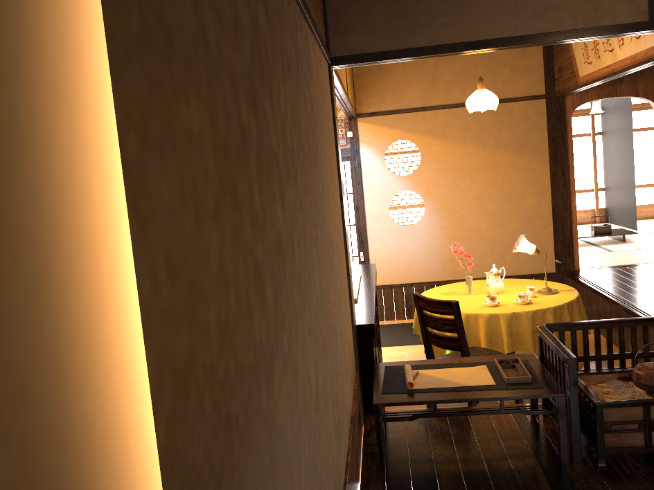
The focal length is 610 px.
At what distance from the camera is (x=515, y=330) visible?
4643mm

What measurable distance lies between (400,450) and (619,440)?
3.33 feet

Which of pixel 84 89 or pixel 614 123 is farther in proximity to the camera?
pixel 614 123

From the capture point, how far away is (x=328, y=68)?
324 centimetres

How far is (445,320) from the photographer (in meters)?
4.13

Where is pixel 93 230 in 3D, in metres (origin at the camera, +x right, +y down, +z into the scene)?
(-0.23, -0.01, 0.61)

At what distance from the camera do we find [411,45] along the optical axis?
3271 millimetres

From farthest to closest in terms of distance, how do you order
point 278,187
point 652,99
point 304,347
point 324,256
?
point 652,99, point 324,256, point 304,347, point 278,187

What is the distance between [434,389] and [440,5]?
1.98 meters

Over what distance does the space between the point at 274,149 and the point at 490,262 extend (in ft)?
20.6

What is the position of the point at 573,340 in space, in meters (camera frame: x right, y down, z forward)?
(1.34, 0.52, 3.37)

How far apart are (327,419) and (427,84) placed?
5.78 m

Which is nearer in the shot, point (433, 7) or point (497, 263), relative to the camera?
point (433, 7)

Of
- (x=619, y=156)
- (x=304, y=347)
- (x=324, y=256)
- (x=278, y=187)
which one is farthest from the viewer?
(x=619, y=156)

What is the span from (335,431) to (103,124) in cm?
168

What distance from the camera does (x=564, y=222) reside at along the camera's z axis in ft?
23.3

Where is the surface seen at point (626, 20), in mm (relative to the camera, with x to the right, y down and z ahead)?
(1548, -1162, 3166)

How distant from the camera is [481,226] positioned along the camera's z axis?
7205mm

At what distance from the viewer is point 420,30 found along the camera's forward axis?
10.7 ft

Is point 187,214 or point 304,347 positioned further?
point 304,347

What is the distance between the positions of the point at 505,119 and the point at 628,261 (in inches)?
91.3

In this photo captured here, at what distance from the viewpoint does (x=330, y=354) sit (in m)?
2.17

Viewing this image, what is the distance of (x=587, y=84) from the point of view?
586 centimetres
